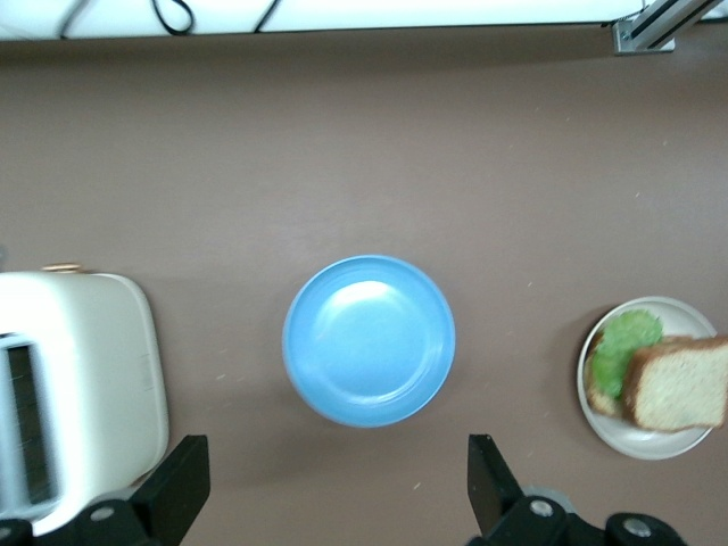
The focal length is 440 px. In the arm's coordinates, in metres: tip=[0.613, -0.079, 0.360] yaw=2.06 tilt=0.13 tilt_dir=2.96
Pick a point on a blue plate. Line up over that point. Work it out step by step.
Blue plate: pixel (370, 327)
Spot straight below the gripper: (335, 335)
Gap right in the picture ≈ 0.043 m
Gap up in the picture ≈ 0.008 m
Picture right, in the arm's axes = (cos(yaw), sin(yaw)) = (cos(2.06), sin(2.06)) = (-0.470, 0.883)
Picture up, in the arm's axes = (-sin(yaw), cos(yaw)) = (-0.883, -0.470)
Move = gap right × picture right + gap up × picture up = 0.043 × (-0.470, 0.883) + 0.008 × (-0.883, -0.470) = (-0.027, 0.034) m
New position = tip + move = (0.613, -0.079) + (-0.027, 0.034) = (0.586, -0.045) m
Length of the move = √((-0.027)² + 0.034²) = 0.043 m
Lined up before moving (within 0.02 m)? 0.043 ≥ 0.02, so no
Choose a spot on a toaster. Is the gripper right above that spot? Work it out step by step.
Toaster: pixel (84, 425)
Spot straight below the gripper: (335, 335)
Gap right in the picture ≈ -0.206 m
Gap up in the picture ≈ -0.052 m
Picture right, in the arm's axes = (cos(yaw), sin(yaw)) = (cos(2.06), sin(2.06)) = (-0.470, 0.883)
Picture up, in the arm's axes = (-sin(yaw), cos(yaw)) = (-0.883, -0.470)
Move = gap right × picture right + gap up × picture up = -0.206 × (-0.470, 0.883) + (-0.052) × (-0.883, -0.470) = (0.143, -0.157) m
New position = tip + move = (0.613, -0.079) + (0.143, -0.157) = (0.756, -0.236) m
Length of the move = √(0.143² + (-0.157)²) = 0.212 m
Lined up (within 0.02 m)? 0.212 ≥ 0.02, so no
